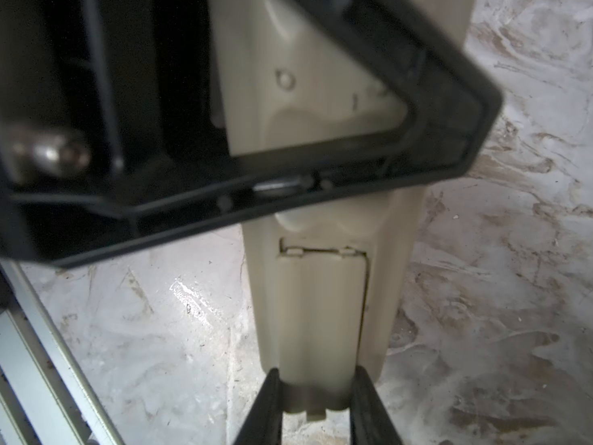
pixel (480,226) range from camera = 18.8 centimeters
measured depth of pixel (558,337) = 16.9 centimeters
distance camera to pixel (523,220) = 18.6 centimeters
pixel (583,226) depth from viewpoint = 18.0 centimeters
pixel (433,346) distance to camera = 17.6 centimeters
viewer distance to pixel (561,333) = 16.9 centimeters
